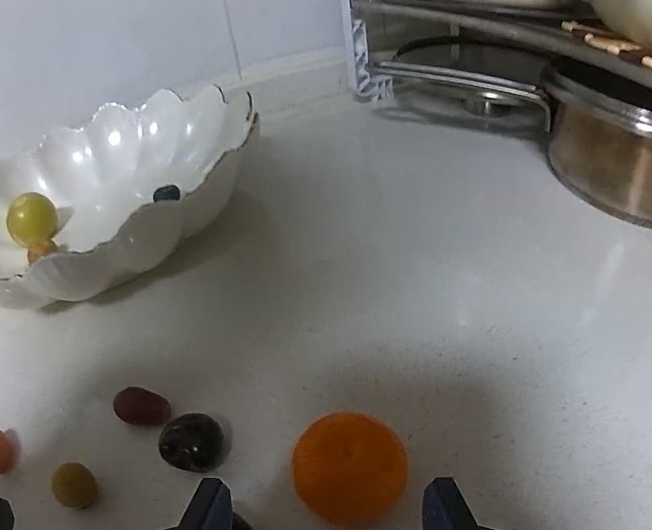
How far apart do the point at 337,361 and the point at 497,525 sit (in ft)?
0.368

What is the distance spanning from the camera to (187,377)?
237 mm

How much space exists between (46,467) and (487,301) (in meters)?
0.259

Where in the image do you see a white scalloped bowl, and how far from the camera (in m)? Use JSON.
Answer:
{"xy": [137, 264], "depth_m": 0.273}

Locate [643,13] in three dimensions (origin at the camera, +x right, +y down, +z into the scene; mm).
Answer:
(205, -182, 231)

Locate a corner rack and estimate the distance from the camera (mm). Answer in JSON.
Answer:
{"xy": [550, 42], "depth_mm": 278}

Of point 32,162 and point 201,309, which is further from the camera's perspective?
point 32,162

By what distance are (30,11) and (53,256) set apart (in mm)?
318

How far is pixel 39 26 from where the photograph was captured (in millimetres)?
365

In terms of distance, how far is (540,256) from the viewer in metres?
0.284

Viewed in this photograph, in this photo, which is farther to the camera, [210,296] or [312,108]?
[312,108]

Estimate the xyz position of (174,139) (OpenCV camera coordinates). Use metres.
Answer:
(-0.141, -0.124, 0.424)

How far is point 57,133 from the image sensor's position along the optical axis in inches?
16.45

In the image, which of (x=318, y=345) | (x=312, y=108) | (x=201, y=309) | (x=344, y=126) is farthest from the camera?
(x=312, y=108)

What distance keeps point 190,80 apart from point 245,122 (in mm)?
176

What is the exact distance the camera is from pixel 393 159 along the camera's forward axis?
0.401 metres

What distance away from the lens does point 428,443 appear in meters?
0.193

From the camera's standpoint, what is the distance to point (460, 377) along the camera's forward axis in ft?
0.717

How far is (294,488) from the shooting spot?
0.546ft
